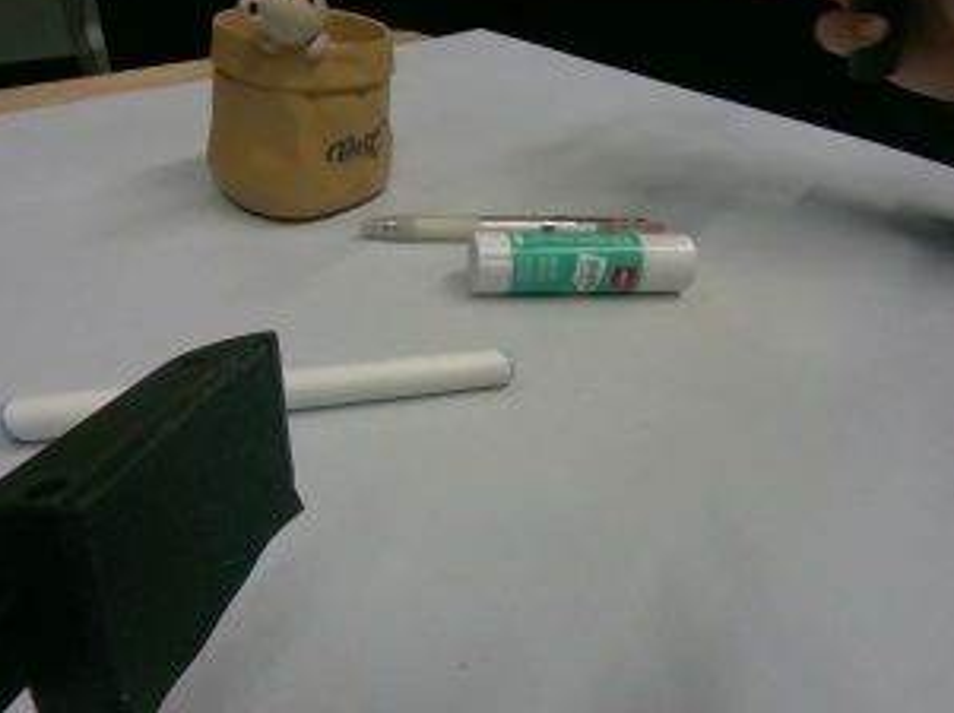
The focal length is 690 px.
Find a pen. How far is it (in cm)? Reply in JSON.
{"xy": [404, 229], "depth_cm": 31.5}
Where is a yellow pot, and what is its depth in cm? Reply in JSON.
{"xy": [302, 134], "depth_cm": 29.6}
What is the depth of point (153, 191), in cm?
32.1
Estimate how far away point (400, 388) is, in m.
0.224
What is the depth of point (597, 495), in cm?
20.6
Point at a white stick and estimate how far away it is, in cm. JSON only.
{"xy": [39, 419], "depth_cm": 18.6}
